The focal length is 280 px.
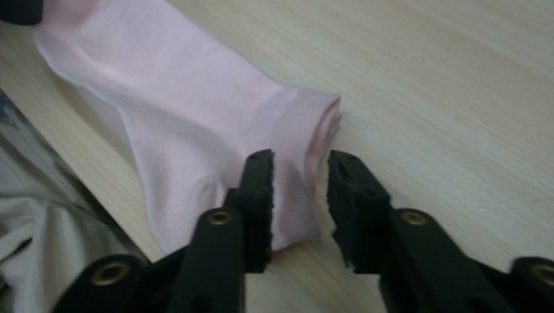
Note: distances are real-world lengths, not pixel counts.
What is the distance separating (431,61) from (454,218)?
0.079m

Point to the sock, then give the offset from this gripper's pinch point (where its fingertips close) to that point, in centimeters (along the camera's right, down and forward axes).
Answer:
(197, 98), offset (-4.7, -3.7, 2.6)

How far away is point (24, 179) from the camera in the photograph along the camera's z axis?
0.212 meters

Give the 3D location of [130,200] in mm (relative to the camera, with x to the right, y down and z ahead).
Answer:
(-73, 22, 142)

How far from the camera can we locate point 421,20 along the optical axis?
5.99 inches

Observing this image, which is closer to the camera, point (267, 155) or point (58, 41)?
point (267, 155)

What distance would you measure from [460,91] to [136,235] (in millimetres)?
173

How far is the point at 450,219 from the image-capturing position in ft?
0.399

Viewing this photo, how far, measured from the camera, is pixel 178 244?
4.30 inches

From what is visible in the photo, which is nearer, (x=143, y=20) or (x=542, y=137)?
(x=542, y=137)

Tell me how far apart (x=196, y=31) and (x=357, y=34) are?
8.8 centimetres

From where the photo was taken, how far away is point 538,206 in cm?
12.0

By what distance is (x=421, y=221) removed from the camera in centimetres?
7.0

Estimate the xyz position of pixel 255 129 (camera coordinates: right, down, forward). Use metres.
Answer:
(-0.009, -0.012, 0.123)

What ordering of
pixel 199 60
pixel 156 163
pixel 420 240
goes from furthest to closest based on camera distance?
1. pixel 199 60
2. pixel 156 163
3. pixel 420 240

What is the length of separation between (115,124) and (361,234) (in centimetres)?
12.7

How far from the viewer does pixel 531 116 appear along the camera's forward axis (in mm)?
131

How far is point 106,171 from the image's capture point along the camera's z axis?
0.148 metres
